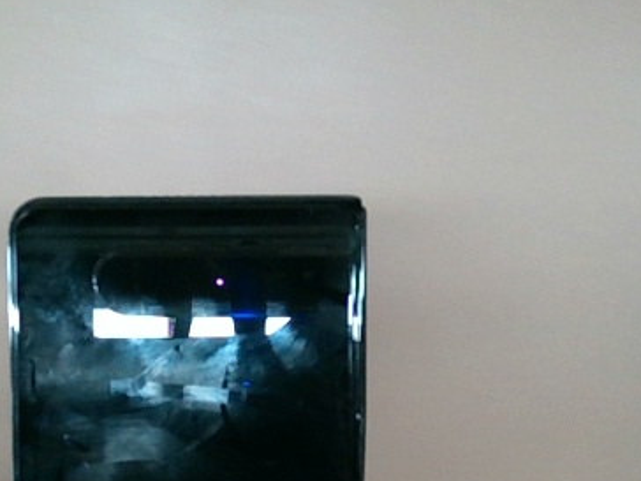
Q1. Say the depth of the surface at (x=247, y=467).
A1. 129 mm

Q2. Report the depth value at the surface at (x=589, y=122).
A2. 405 mm

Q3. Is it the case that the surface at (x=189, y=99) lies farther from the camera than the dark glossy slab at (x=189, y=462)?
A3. Yep

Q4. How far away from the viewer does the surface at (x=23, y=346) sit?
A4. 126 mm

